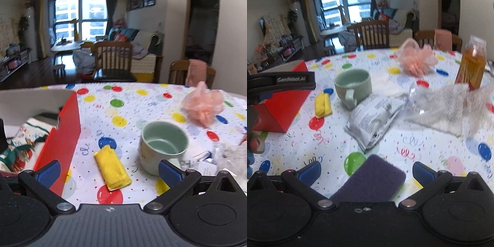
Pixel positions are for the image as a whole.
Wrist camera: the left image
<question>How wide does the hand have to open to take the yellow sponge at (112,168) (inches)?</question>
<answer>about 1.6 inches</answer>
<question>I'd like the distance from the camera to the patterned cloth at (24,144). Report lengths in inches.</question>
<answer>about 9.4 inches</answer>
